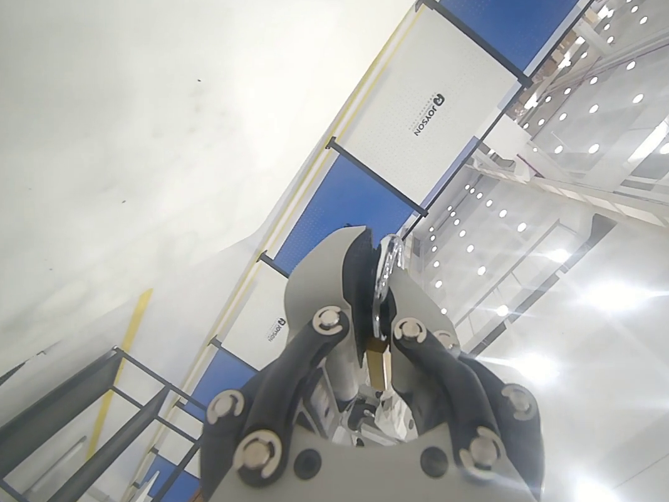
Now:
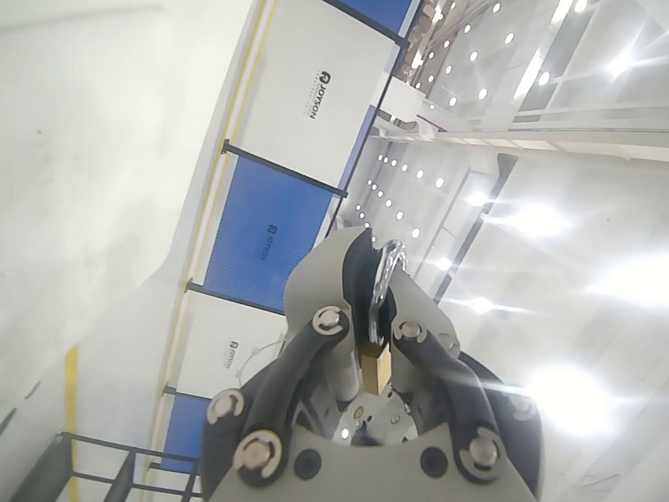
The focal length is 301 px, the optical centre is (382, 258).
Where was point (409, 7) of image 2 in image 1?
[540, 49]
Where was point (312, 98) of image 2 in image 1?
[421, 117]
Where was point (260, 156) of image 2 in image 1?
[359, 159]
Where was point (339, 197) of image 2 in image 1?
[419, 215]
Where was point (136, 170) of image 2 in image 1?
[264, 142]
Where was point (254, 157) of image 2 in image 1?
[353, 159]
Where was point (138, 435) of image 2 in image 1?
[176, 373]
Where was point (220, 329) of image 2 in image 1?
[275, 304]
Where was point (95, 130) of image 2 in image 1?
[245, 94]
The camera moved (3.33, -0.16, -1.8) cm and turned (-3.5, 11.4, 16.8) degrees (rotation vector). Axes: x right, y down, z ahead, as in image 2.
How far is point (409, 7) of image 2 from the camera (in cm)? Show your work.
Same point in image 1: (540, 49)
Lens distortion: too large to triangulate
Depth ≈ 244.6 cm
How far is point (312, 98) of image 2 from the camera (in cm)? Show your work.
Same point in image 1: (421, 117)
Lens distortion: small
Corrected for the turn = (421, 117) rotated by (3.5, -11.4, -16.8) degrees = (315, 96)
Disparity in x = 315 - 312 = 3 px, too small to triangulate
Depth ≈ 266.3 cm
